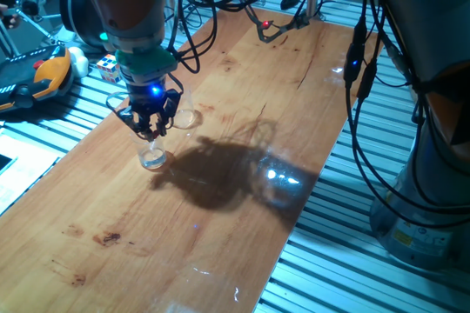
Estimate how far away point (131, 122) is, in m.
0.819
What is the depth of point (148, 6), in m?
0.625
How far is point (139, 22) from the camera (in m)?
0.639
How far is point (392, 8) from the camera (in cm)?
48.1
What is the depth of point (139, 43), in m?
0.671
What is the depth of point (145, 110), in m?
0.813
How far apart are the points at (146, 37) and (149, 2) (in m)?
0.066
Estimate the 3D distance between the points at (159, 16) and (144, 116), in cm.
23.4
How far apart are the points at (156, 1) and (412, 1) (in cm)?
38.3
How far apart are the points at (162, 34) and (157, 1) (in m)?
0.075
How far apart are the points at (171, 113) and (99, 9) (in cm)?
28.7
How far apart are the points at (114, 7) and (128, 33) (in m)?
0.051
